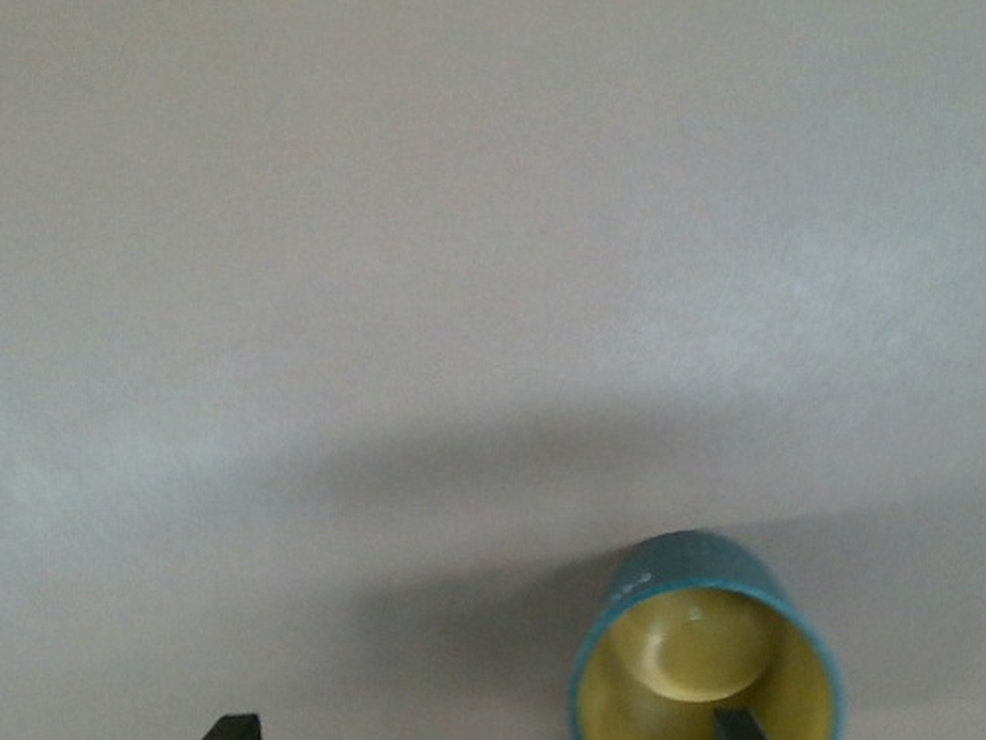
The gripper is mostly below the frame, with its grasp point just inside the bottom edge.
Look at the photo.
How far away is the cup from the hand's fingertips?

7.1 inches

